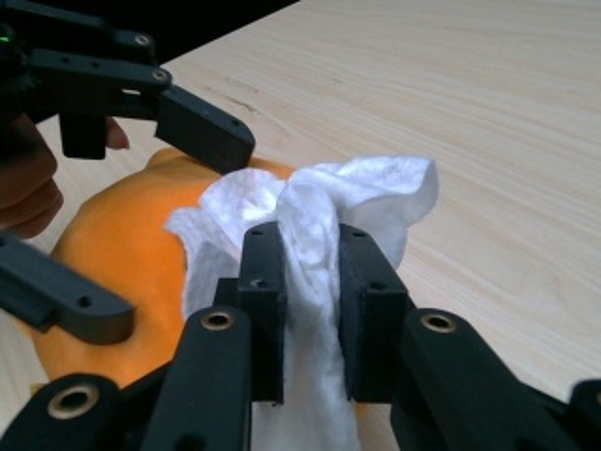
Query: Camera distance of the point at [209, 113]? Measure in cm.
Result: 15.8 cm.
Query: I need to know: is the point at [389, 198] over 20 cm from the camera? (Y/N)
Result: N.
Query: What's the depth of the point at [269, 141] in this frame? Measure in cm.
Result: 33.2 cm.
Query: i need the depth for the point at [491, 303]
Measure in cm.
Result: 20.3 cm.
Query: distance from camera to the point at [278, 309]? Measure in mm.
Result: 71 mm.
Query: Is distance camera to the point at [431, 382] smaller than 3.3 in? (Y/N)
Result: Y.
